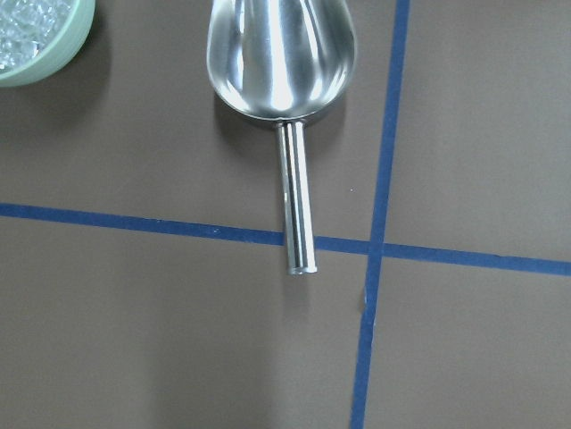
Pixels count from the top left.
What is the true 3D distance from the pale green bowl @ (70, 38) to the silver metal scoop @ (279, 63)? Best guess: 136 mm.
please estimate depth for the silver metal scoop That's 284 mm.
